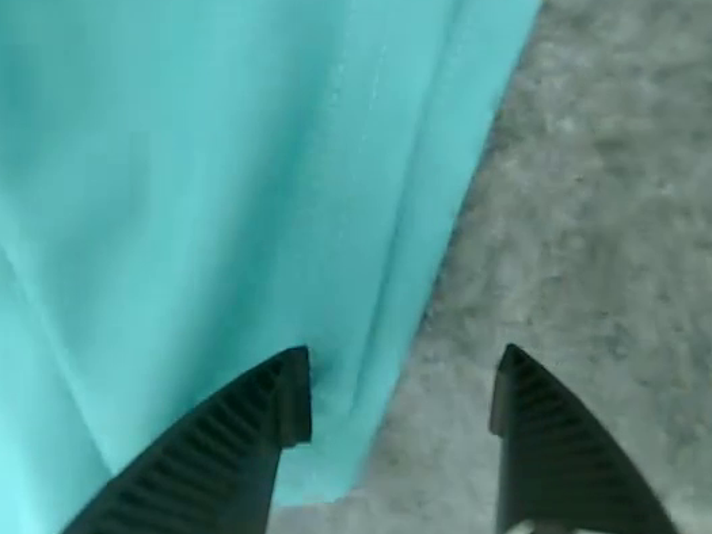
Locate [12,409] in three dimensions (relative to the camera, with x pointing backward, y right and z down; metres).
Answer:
(-0.147, -0.083, 0.034)

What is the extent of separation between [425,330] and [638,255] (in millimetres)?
45

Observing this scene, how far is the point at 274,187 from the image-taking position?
0.430ft

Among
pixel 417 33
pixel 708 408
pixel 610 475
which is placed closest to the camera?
pixel 610 475

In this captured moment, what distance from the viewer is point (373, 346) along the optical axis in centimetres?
13.3

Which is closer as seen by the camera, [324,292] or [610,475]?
[610,475]

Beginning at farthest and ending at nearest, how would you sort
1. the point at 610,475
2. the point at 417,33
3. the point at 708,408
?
the point at 708,408 > the point at 417,33 > the point at 610,475

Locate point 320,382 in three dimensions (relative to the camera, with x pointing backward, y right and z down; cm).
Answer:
(-13.6, -0.8, 2.6)

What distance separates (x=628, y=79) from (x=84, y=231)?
11.7 centimetres

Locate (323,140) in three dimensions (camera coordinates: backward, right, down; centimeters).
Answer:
(-12.5, -0.7, -2.6)

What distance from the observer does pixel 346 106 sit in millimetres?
119

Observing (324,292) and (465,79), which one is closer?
(465,79)

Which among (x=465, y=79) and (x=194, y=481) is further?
(x=465, y=79)

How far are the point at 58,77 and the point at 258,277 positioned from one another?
60mm

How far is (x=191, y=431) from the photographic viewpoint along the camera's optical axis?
10.3 cm

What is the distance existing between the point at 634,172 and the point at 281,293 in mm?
76

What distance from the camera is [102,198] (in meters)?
0.14

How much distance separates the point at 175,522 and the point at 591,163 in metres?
0.10

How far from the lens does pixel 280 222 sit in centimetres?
13.3

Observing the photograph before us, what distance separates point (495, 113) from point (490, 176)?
0.039ft

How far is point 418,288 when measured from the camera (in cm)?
12.7

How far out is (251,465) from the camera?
9.8cm

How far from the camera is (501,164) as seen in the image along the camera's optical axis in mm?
119
